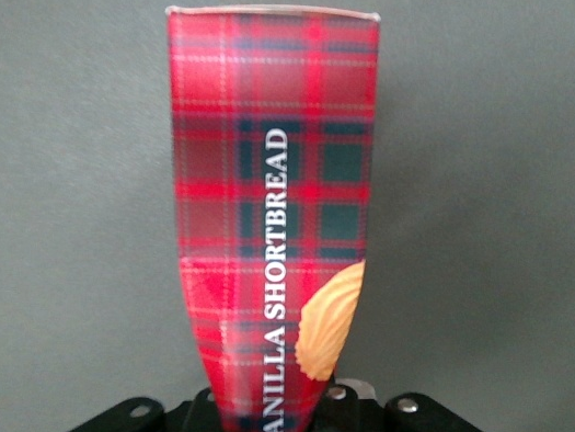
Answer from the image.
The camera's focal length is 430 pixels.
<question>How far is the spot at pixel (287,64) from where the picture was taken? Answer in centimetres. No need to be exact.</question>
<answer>I'd say 8 centimetres.</answer>
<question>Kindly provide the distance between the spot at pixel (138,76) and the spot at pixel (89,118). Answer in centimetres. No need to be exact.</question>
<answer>Straight line: 3 centimetres.</answer>
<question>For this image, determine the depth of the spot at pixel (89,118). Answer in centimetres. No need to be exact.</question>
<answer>Estimated at 19 centimetres.</answer>
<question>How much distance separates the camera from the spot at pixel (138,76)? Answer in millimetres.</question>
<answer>182 millimetres from the camera.</answer>
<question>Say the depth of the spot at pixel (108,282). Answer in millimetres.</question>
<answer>201 millimetres, roughly.</answer>
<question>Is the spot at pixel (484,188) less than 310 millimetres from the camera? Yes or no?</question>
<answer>Yes</answer>
